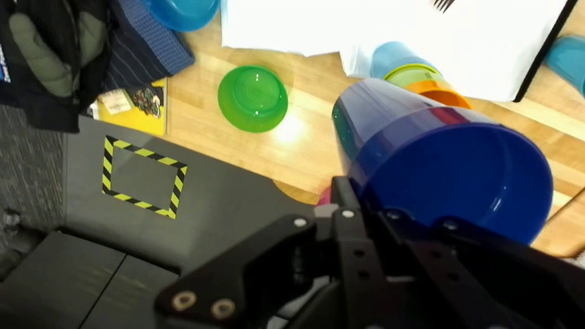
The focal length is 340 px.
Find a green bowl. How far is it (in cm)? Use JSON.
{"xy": [253, 98], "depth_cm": 60.4}
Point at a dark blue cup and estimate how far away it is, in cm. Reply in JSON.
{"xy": [457, 178], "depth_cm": 19.5}
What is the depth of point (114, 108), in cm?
62.3
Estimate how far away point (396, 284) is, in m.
0.092
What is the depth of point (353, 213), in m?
0.127
